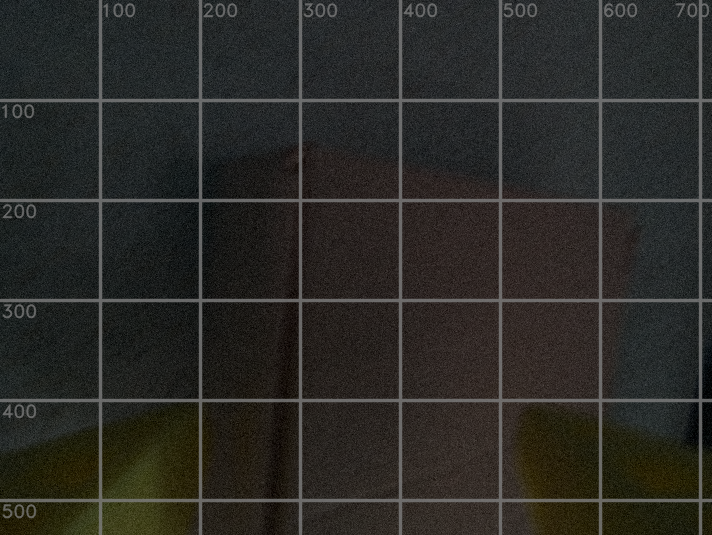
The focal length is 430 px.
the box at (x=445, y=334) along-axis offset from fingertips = 2.8 cm.
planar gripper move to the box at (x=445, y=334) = Right: 2.2 cm / up: 0.4 cm.
